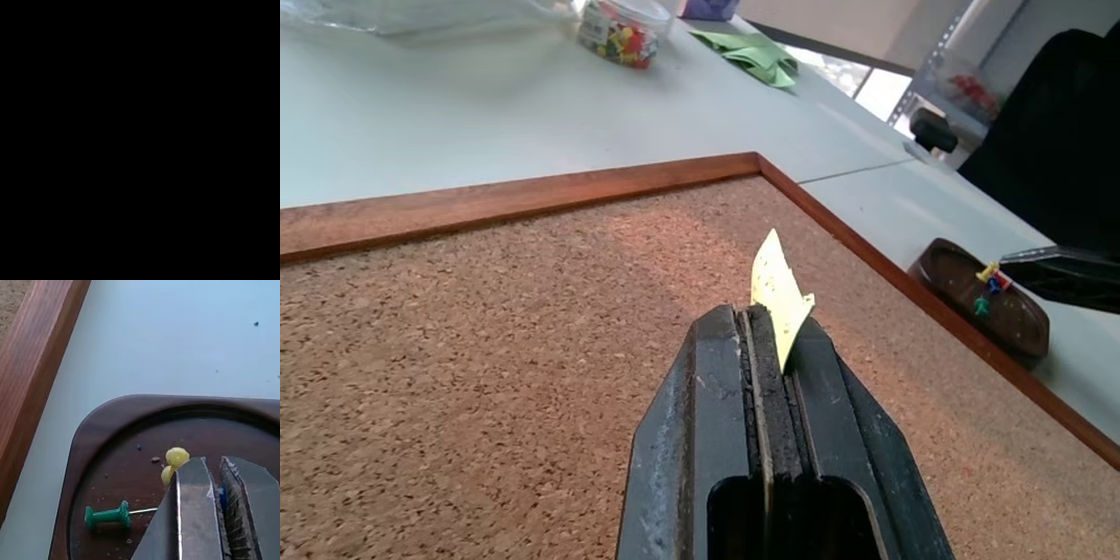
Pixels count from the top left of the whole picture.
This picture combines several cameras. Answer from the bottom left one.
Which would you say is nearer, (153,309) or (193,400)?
(193,400)

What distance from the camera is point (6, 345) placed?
19.1 centimetres

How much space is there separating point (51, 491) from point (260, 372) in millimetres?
113

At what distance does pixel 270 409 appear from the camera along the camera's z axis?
0.558 feet

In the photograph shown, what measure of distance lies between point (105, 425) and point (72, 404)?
30mm

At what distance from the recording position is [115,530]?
0.487 ft

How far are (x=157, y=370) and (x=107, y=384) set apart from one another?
0.03m

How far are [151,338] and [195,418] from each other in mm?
58

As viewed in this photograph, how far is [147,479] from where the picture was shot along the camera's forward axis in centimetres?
16.0

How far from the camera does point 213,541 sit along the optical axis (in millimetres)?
65

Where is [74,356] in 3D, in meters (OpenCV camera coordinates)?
(-0.032, -0.031, 0.206)

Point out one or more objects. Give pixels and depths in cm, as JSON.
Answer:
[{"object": "green pushpin", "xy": [105, 515], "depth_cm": 14.9}]

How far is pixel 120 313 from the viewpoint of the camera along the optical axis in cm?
22.1

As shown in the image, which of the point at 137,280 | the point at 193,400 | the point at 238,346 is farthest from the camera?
the point at 137,280

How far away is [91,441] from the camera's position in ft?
0.54

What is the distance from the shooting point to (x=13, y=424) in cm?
16.8

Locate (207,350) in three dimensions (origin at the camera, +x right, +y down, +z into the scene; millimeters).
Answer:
(34, -34, 207)

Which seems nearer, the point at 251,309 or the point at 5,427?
the point at 5,427
